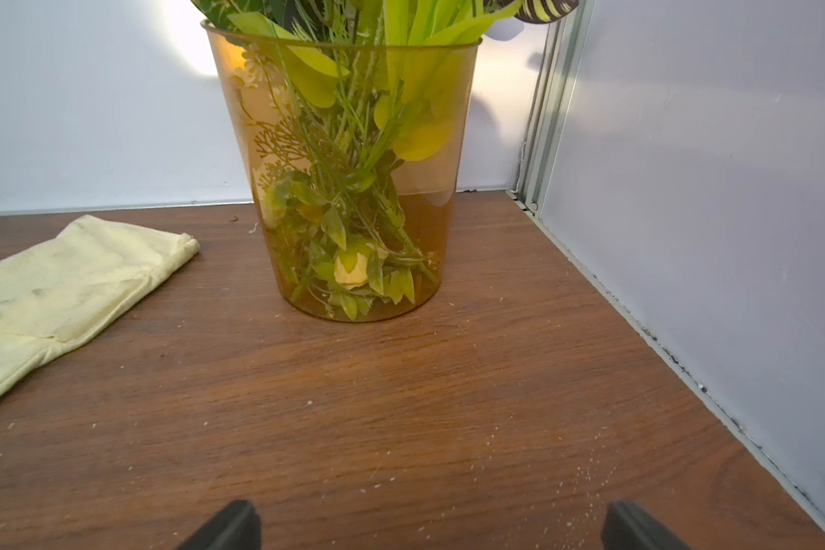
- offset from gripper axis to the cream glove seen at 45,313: 259 millimetres left / 31 millimetres down.
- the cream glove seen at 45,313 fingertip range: 307 millimetres.
